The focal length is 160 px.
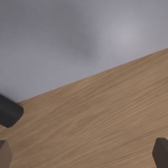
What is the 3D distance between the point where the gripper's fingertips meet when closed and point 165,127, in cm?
17.6

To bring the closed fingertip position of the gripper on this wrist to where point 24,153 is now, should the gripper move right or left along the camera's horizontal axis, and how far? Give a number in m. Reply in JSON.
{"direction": "left", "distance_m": 0.092}

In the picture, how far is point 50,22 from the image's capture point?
0.14 meters

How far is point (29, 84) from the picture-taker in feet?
0.58

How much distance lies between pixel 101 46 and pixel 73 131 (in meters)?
0.13

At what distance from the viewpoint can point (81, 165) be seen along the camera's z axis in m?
0.28

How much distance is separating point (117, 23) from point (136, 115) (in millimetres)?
125

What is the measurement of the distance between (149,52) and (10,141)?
0.22m

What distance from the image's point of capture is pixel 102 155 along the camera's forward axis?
26.2cm

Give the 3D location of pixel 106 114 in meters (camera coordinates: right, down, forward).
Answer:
(0.030, 0.040, 0.210)

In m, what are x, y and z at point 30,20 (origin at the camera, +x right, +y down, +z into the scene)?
(-0.047, -0.055, 0.139)

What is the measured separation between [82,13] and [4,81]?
4.26 inches

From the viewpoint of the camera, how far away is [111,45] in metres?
0.15

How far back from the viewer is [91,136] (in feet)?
0.76

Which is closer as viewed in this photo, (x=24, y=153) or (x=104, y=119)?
(x=104, y=119)

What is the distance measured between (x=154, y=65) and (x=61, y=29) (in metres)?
0.10

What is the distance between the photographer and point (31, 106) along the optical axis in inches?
7.71

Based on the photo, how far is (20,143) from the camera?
234 millimetres

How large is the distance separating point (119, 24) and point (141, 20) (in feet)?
0.07

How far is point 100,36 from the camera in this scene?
149 mm

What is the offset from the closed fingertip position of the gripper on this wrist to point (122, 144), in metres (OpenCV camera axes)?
(0.060, 0.053, 0.146)

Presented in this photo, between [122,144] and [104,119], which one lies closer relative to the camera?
[104,119]

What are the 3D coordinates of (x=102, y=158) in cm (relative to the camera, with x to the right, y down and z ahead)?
(3.1, 12.3, 26.6)
